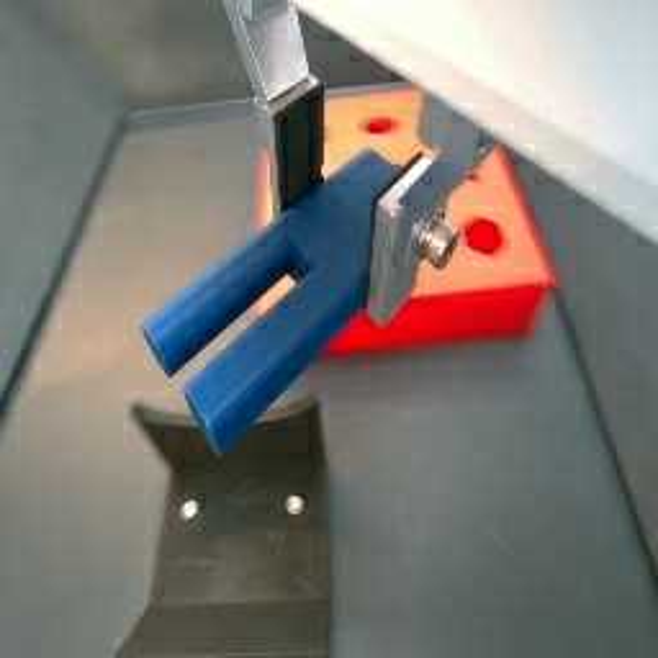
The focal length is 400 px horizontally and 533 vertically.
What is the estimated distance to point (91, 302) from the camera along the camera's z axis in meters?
0.404

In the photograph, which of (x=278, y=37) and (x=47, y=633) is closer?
(x=278, y=37)

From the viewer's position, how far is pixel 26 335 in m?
0.380

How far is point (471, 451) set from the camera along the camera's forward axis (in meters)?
0.300

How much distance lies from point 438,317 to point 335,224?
210 millimetres

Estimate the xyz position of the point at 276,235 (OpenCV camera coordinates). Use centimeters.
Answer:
(-1.5, -2.4, 13.7)

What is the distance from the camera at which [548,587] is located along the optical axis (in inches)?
10.01

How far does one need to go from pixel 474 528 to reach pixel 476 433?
5.6cm

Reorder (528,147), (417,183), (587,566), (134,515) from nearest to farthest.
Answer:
(528,147)
(417,183)
(587,566)
(134,515)

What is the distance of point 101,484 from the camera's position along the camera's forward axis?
311 mm

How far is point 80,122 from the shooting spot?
1.675 feet

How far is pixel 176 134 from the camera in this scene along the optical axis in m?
0.537

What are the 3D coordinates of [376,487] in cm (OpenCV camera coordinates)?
(4.0, 8.7, 29.4)

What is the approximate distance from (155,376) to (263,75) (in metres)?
0.282

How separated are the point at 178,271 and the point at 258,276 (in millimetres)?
312

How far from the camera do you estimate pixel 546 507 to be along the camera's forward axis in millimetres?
277

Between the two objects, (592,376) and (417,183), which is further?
(592,376)

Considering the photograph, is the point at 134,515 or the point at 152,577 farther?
the point at 134,515

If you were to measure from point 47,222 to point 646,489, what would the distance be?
0.568m

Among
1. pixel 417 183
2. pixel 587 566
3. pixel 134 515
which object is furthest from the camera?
pixel 134 515

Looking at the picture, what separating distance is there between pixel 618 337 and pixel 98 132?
1.971 ft

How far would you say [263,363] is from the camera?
112 millimetres

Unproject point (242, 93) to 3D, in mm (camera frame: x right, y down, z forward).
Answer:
(-111, -250, 565)
